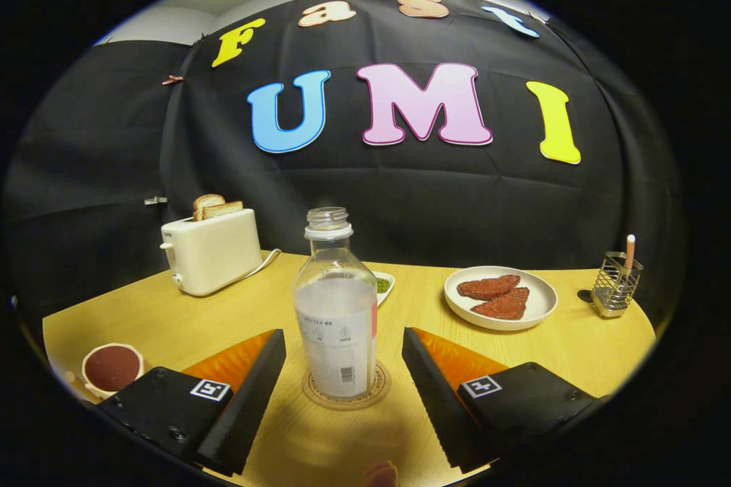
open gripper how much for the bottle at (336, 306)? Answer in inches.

2.0 in

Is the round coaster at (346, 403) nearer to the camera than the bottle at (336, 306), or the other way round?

the bottle

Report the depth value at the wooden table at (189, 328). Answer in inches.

11.6 in

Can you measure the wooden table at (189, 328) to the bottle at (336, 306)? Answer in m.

0.325 m

